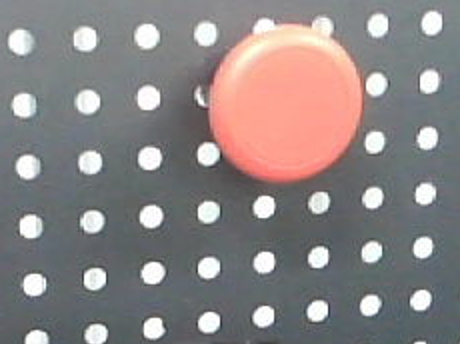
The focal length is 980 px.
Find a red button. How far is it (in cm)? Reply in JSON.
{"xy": [285, 115], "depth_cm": 24.5}
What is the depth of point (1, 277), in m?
0.26
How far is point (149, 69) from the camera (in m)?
0.25
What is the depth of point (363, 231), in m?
0.28
